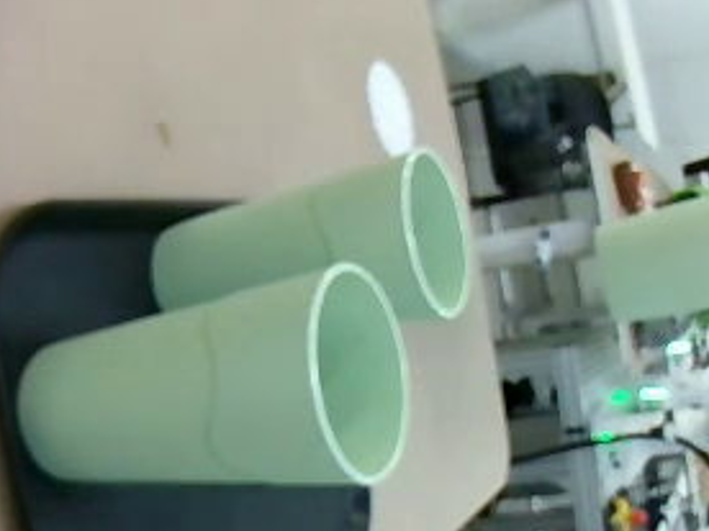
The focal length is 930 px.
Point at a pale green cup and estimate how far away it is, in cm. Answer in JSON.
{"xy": [271, 383], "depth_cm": 33.3}
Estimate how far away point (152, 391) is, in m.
0.365
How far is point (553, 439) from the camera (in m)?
2.188
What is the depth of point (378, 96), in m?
0.840
